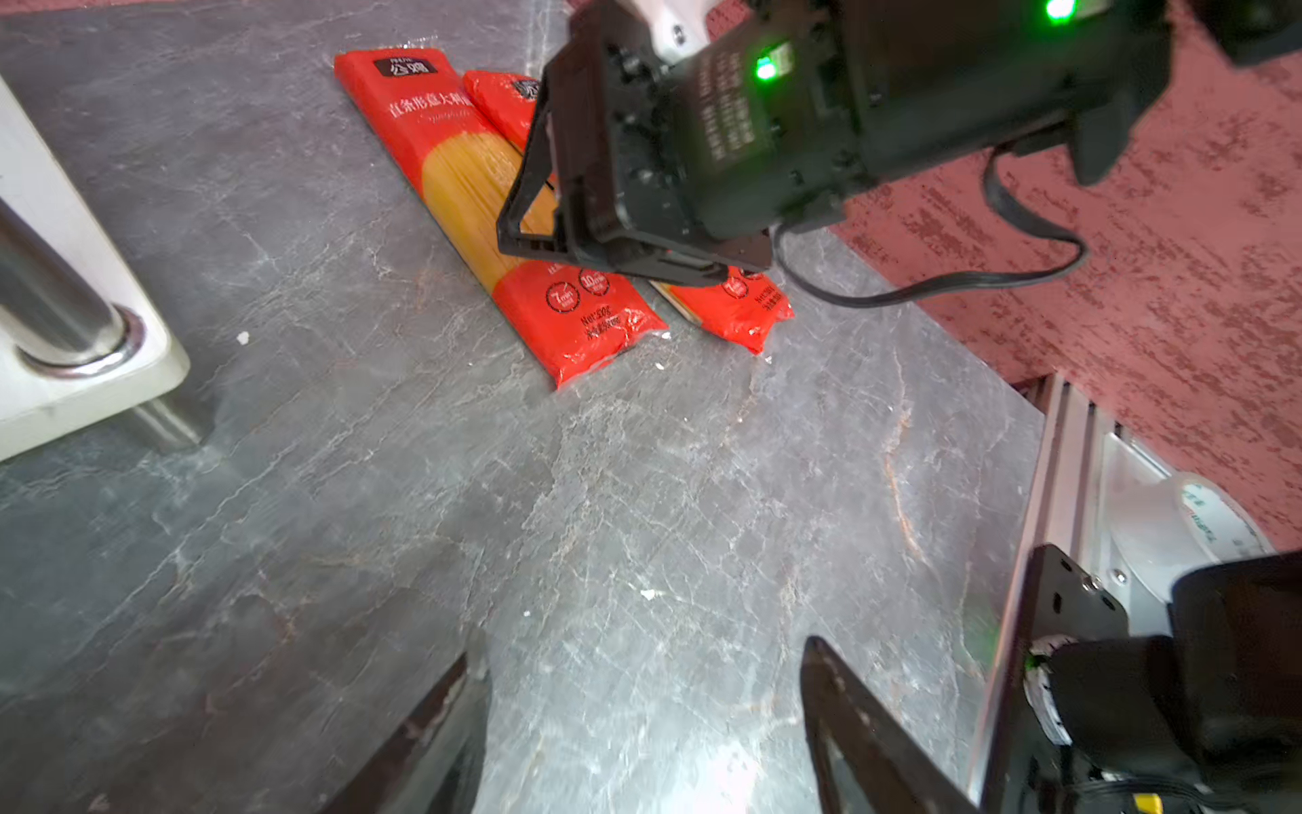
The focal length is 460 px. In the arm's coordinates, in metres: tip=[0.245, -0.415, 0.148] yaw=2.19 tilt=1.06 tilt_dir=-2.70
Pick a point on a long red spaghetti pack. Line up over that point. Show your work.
Long red spaghetti pack: pixel (580, 315)
Where the gripper would land: (550, 697)
Gap right in the image ≈ -0.004 m
Gap up in the image ≈ 0.189 m
Image right, in the arm's axes = (cos(yaw), sin(yaw)) = (cos(2.19), sin(2.19)) = (-0.580, 0.814)
Image up, in the arm's axes = (-sin(yaw), cos(yaw)) = (-0.814, -0.580)
Move = gap right × image right + gap up × image up = -0.004 × (-0.580, 0.814) + 0.189 × (-0.814, -0.580) = (-0.152, -0.113) m
Goal = tip + move = (0.245, -0.415) + (-0.152, -0.113) = (0.093, -0.528) m
Distance to move = √((-0.152)² + (-0.113)²) = 0.189 m
Lined up before moving (within 0.02 m)? 0.189 ≥ 0.02, so no
